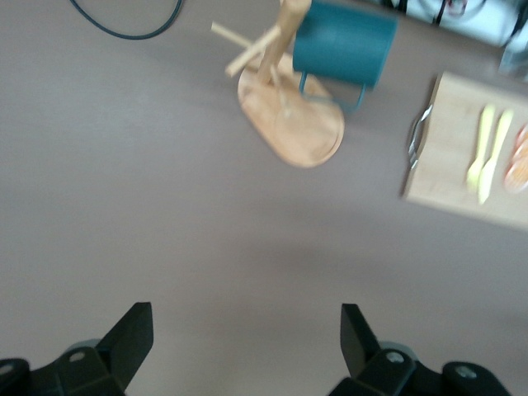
You're trying to reach the cup @ (341, 51). Move left or right?
(1) left
(2) right
2
Is it an upward or downward move in the gripper's image to point at the cup @ (341, 51)?
(1) down
(2) up
2
Looking down the gripper's axis, how far ahead of the tips is the cup @ (341, 51)?
(1) 0.348 meters
(2) 0.186 meters
2
